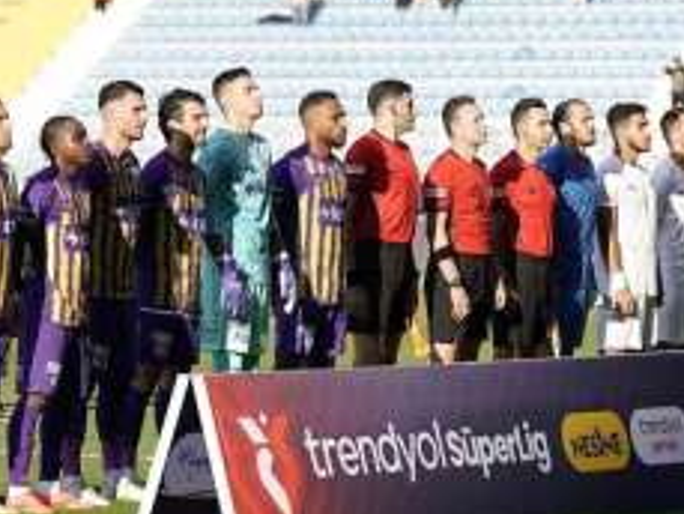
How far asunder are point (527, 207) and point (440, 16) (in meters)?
24.4

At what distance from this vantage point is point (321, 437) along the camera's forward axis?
47.5 ft

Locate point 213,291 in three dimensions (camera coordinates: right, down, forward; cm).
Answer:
(-64, 17, 1764)

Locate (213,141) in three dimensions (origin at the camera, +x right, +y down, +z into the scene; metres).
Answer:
(-0.64, -0.57, 17.39)

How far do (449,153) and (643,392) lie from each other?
3428mm

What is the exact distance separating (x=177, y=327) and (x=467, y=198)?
9.05 feet

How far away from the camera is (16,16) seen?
47.2m

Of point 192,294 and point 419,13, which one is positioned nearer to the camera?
point 192,294

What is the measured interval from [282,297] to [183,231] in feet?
3.94

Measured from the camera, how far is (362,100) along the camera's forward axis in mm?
42036

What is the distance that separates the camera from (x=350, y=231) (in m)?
18.7

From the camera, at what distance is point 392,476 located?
14.9 metres

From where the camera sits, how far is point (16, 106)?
44977 millimetres

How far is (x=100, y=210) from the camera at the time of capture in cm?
1644

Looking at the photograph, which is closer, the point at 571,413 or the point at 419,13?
the point at 571,413

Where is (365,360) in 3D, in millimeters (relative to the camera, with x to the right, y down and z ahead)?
(128, 553, 18898)

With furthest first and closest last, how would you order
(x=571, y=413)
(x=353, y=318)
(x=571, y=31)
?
(x=571, y=31) → (x=353, y=318) → (x=571, y=413)

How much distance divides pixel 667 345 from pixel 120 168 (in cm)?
519

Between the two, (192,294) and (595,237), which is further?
(595,237)

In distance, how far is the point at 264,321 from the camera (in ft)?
58.1

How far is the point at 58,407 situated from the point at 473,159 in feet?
12.1

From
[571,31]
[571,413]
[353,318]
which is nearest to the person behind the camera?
[571,413]

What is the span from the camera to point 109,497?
16.7 metres
